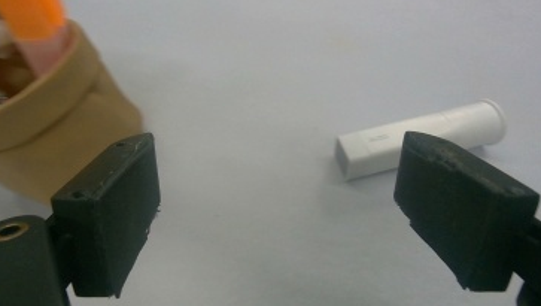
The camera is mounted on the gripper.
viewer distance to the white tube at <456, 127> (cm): 17.7
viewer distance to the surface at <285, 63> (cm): 24.9
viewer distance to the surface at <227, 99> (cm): 22.7
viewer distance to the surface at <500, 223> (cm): 6.7
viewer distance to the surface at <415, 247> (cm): 16.0
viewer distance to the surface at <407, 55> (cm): 24.9
